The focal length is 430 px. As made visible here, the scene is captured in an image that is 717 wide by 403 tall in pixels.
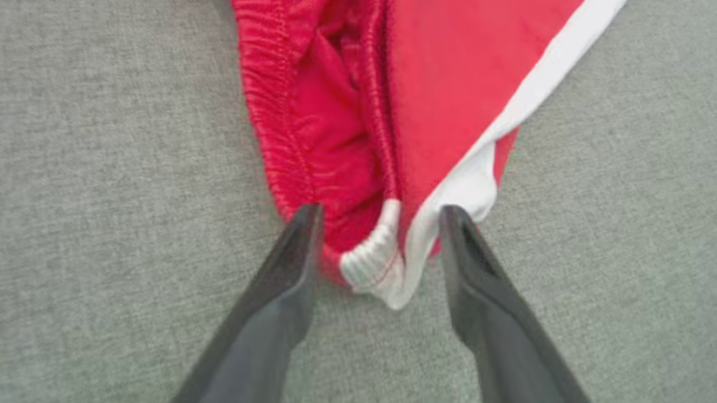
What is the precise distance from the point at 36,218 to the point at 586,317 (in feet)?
0.571

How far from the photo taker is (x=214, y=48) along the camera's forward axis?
0.148 metres

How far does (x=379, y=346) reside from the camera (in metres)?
0.125

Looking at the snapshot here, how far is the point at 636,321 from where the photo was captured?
0.153 m

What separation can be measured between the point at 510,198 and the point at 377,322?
0.226 feet

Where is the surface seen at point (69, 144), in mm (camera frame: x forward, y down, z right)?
(123, -17, -84)

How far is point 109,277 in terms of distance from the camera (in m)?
0.113

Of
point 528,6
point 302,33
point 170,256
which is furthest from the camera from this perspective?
point 528,6

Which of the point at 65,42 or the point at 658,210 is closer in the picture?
the point at 65,42

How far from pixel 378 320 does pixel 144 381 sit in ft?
0.209

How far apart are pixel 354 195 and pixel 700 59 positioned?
0.230m

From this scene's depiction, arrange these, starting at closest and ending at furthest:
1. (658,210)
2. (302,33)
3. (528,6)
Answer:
(302,33) < (658,210) < (528,6)

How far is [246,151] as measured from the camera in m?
0.136

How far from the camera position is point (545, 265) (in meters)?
0.149

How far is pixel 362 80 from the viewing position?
0.442 ft

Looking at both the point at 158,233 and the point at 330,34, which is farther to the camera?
the point at 330,34

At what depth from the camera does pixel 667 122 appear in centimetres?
19.6

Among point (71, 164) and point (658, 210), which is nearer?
point (71, 164)

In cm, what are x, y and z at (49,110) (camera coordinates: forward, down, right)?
(12.5, -2.7, -9.2)

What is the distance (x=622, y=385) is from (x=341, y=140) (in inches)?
5.04

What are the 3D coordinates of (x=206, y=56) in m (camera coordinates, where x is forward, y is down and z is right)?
(0.146, -0.050, -0.052)

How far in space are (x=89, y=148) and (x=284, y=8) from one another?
0.076 metres

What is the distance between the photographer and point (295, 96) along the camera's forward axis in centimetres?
14.3
